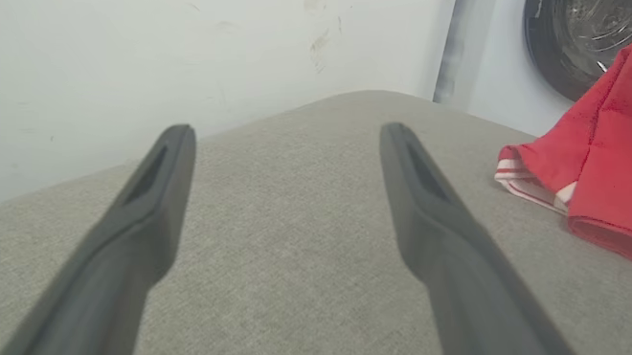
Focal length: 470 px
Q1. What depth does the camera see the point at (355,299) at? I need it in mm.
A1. Roughly 271 millimeters.

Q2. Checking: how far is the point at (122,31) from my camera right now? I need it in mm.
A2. It's roughly 492 millimeters from the lens.

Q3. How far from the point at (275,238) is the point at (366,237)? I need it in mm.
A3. Roughly 60 millimeters in a straight line.

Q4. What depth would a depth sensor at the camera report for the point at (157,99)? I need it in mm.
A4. The camera is 564 millimeters from the point at (157,99).

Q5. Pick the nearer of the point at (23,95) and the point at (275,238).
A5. Pretty sure it's the point at (275,238).

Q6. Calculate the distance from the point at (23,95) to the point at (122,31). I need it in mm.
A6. Around 119 millimeters.

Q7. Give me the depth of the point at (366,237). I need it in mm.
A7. 321 millimeters, roughly.

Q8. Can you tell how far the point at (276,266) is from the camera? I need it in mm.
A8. Estimated at 287 millimeters.

